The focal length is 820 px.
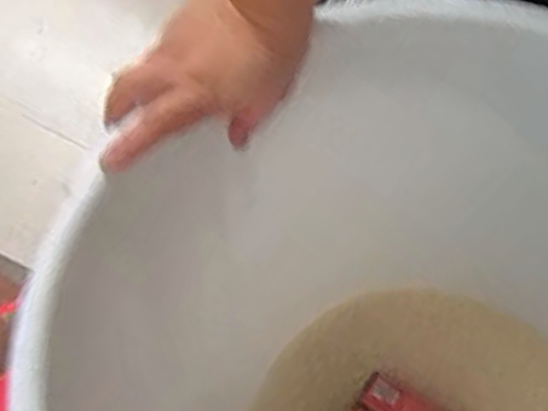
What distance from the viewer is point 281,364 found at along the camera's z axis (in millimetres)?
886

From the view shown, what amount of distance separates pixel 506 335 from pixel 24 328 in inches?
21.66

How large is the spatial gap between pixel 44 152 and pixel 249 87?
0.662m

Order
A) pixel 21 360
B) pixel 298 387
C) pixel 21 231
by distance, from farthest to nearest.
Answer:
pixel 21 231
pixel 298 387
pixel 21 360

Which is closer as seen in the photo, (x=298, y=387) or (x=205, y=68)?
(x=205, y=68)

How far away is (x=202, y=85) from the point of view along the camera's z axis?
0.529 metres

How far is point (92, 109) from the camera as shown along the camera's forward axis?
1169mm

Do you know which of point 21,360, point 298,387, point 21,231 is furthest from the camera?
point 21,231

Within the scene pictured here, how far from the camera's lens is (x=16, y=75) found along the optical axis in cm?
117.5

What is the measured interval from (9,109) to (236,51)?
2.410 ft

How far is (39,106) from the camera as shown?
45.98 inches

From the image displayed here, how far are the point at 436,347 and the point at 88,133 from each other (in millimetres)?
562

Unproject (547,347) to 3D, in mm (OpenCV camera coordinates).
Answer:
(289, 150, 846)

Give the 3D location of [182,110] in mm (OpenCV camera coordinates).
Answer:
(-59, -61, 541)

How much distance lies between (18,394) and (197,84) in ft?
0.703

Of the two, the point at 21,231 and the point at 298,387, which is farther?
the point at 21,231

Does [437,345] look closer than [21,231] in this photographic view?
Yes

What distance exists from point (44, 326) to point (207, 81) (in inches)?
7.04

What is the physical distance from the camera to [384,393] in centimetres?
81.7

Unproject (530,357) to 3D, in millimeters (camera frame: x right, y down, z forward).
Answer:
(273, 161, 852)

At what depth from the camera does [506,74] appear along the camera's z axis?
2.089 feet

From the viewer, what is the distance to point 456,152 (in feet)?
2.147

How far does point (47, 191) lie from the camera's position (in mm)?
1106
